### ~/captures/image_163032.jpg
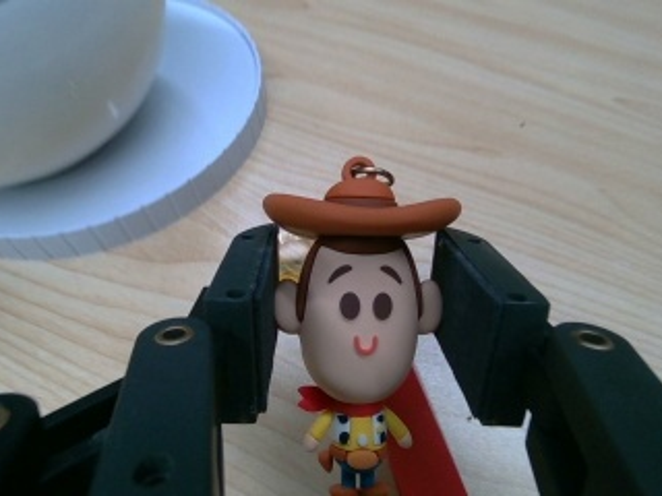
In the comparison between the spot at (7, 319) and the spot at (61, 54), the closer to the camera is the spot at (61, 54).
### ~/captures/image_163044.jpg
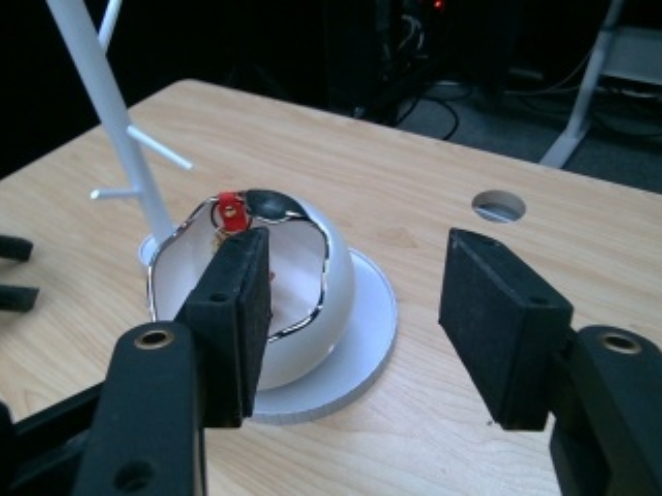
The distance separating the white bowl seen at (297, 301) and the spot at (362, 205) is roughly 178 millimeters.
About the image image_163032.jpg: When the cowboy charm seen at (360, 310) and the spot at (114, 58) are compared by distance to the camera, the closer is the cowboy charm seen at (360, 310).
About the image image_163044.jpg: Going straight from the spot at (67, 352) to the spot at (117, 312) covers 48 millimeters.
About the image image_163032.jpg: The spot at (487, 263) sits 86 millimeters from the camera.
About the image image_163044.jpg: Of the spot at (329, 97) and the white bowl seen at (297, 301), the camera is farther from the spot at (329, 97).
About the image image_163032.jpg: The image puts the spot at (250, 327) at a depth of 74 millimeters.
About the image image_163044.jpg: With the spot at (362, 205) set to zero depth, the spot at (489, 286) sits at -372 millimeters.
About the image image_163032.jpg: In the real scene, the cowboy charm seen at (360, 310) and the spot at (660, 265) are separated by 145 millimeters, point to point.
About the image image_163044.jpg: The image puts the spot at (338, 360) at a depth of 317 millimeters.
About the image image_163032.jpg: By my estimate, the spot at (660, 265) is 171 millimeters from the camera.
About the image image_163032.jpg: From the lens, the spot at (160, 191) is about 170 millimeters away.
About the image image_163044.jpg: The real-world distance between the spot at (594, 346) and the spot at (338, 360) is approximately 260 millimeters.
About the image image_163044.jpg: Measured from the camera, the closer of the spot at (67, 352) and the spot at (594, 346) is the spot at (594, 346).
